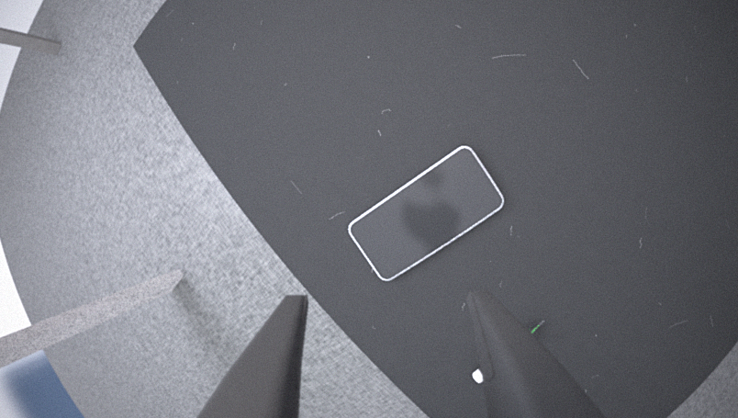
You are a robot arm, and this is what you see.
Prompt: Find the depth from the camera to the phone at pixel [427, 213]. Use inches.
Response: 11.8 inches

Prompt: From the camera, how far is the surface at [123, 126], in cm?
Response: 143.3 centimeters

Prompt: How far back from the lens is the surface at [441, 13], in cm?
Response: 28.4 centimeters

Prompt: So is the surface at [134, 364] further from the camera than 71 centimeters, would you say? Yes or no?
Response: Yes

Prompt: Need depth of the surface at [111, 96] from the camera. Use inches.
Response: 56.9 inches

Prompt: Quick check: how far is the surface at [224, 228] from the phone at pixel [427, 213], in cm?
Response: 125.7 centimeters

